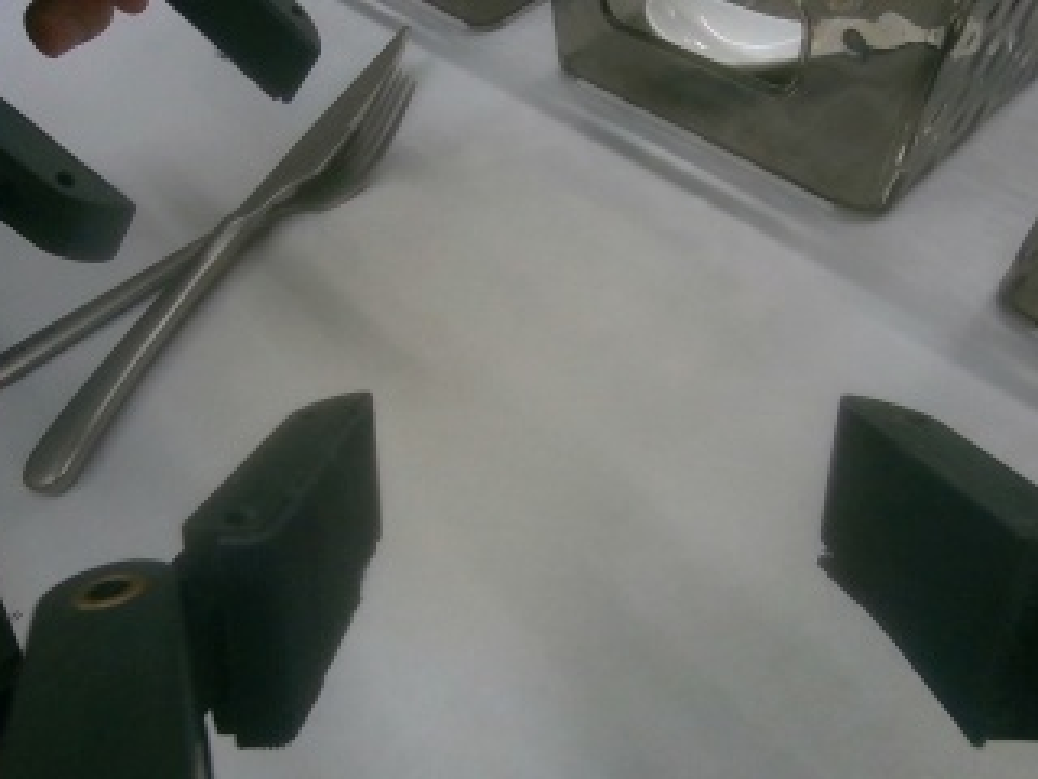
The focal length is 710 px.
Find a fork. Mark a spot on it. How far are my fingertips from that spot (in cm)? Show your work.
Where the fingertips would meet: at (593, 431), depth ≈ 11.2 cm
Fork: at (322, 170), depth ≈ 26.0 cm
Forward = object depth - fingertip depth = 26.0 - 11.2 = 14.8 cm
Right of the fingertips ≈ -8.8 cm
Down from the fingertips ≈ -8.8 cm
Distance = sqrt(forward^2 + right^2 + down^2) = sqrt(14.8^2 + (-8.8)^2 + (-8.8)^2) = 19.3 cm
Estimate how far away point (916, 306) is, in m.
0.20
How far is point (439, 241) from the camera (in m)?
0.25
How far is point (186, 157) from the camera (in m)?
0.29
